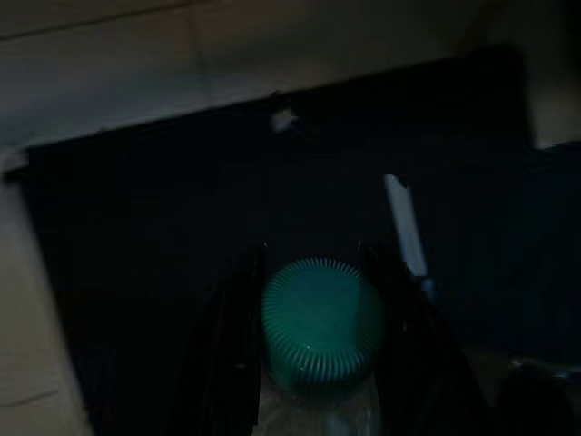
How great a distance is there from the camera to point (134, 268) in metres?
0.554

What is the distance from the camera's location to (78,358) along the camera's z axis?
0.555 metres

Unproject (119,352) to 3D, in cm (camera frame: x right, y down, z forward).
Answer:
(-27.0, 20.8, 55.9)

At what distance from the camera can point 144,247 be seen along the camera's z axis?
55.5 centimetres

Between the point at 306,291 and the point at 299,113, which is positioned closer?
the point at 306,291

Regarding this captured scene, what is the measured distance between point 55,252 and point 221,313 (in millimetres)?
587

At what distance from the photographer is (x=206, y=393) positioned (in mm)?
62

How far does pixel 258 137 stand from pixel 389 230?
0.262 meters

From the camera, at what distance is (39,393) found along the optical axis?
555 mm

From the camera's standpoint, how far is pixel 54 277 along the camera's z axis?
21.52 inches

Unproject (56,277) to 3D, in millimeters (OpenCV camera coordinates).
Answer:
(-359, 91, 547)

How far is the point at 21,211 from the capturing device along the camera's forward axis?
541 mm

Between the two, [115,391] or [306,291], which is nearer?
[306,291]

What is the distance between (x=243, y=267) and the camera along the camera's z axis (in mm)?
88

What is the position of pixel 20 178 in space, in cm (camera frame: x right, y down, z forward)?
(-41.0, -5.8, 54.3)

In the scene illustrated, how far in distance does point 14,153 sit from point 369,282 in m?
0.642

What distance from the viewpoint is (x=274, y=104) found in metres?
0.591

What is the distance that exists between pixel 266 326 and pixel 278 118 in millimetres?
547

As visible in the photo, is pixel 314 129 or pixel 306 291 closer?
pixel 306 291

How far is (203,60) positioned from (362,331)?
1.984 feet
